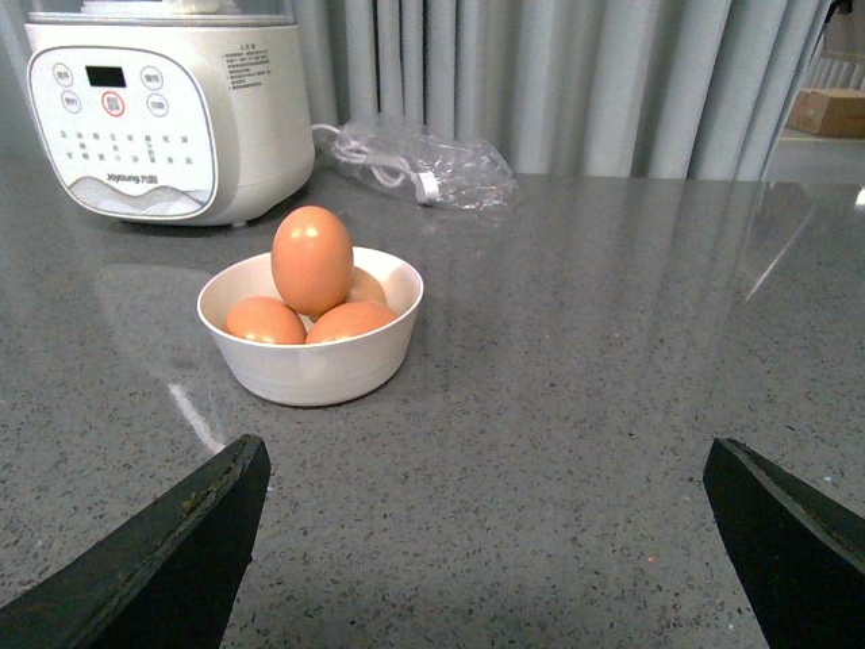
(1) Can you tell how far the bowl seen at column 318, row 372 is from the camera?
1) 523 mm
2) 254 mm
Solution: 2)
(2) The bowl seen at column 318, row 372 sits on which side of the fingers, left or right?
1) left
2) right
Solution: 1)
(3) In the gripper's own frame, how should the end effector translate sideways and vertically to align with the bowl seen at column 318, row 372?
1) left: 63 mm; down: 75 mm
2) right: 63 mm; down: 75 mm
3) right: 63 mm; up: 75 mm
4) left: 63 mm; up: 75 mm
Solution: 1)
